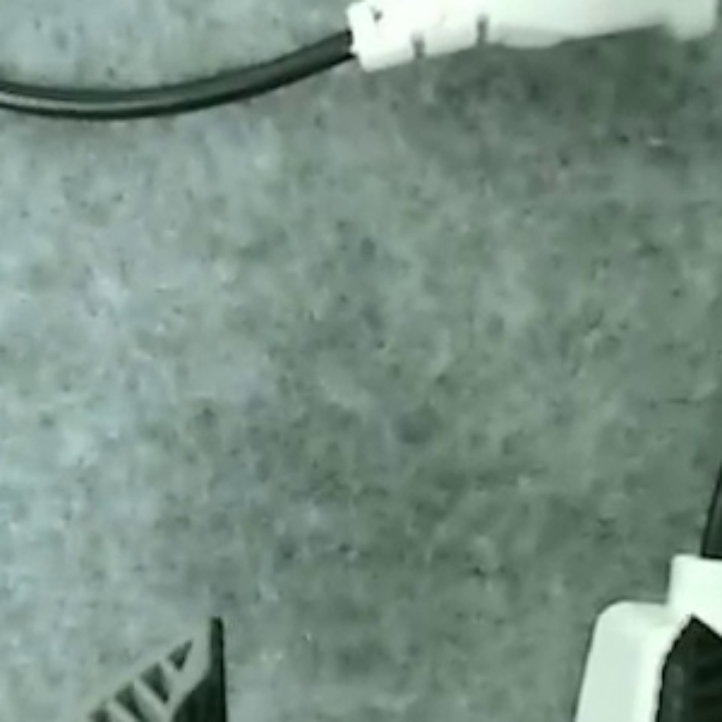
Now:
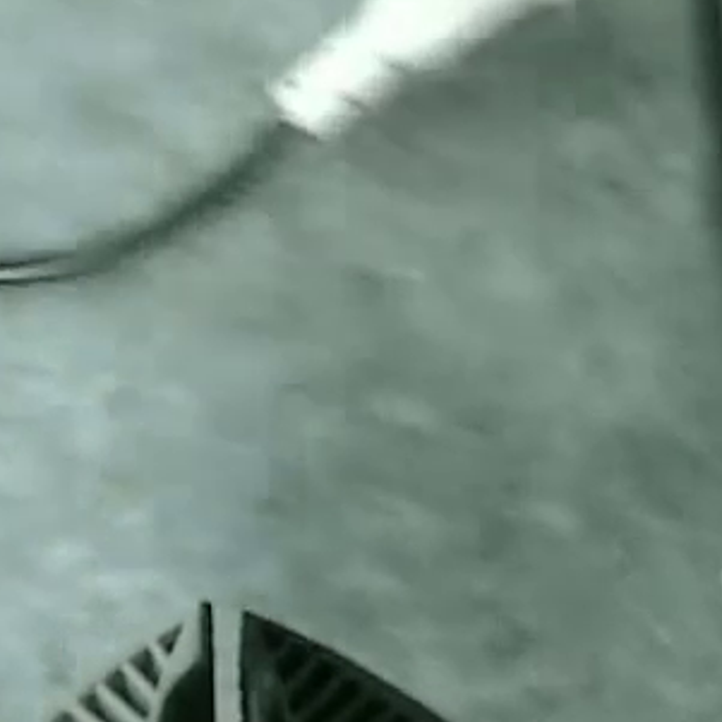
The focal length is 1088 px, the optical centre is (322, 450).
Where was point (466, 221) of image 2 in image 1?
[485, 219]
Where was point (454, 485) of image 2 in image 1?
[371, 486]
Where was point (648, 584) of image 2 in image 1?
[519, 639]
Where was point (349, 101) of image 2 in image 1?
[415, 44]
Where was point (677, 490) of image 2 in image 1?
[581, 559]
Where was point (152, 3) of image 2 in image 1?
out of view
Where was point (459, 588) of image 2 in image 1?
[336, 588]
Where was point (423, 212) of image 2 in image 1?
[445, 191]
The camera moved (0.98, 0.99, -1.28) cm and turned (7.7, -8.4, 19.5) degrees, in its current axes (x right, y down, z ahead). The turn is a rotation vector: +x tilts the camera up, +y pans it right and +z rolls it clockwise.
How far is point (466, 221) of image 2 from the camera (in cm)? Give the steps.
Match in image 1: (485, 219)
Lens distortion: small
With the camera's turn undone = (485, 219) rotated by (-7.7, 8.4, -19.5) degrees = (581, 294)
Disparity in x = 581 - 466 = 115 px
Pixels from centre = 581 - 322 = 259 px
Depth = (focal length * move right - pixels from centre * move ahead) / disparity = (1088 * 0.98 - 259 * (-1.28)) / 115 = (1066.24 - (-331.52)) / 115 = 1397.76 / 115 = 12.2 cm
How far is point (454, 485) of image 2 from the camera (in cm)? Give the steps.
Match in image 1: (371, 486)
Lens distortion: small
With the camera's turn undone = (371, 486) rotated by (-7.7, 8.4, -19.5) degrees = (567, 587)
Disparity in x = 567 - 454 = 113 px
Pixels from centre = 567 - 322 = 245 px
Depth = (focal length * move right - pixels from centre * move ahead) / disparity = (1088 * 0.98 - 245 * (-1.28)) / 113 = (1066.24 - (-313.6)) / 113 = 1379.84 / 113 = 12.2 cm
